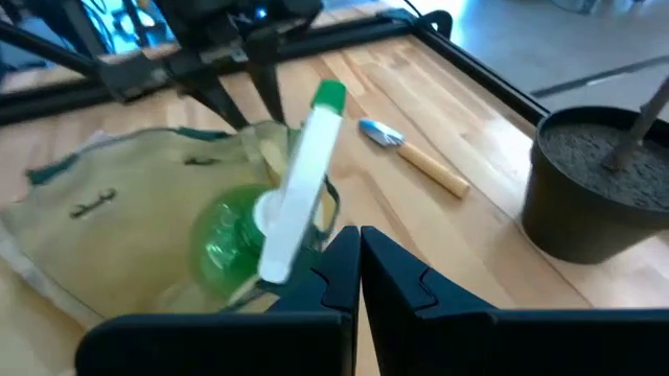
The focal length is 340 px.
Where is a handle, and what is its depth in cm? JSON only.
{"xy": [444, 177], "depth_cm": 36.3}
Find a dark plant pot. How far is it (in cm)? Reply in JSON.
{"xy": [581, 226], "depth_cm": 25.7}
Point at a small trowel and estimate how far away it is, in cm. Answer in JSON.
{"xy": [382, 134], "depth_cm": 42.4}
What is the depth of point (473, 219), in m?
0.338
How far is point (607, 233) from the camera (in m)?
0.249
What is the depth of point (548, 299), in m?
0.278
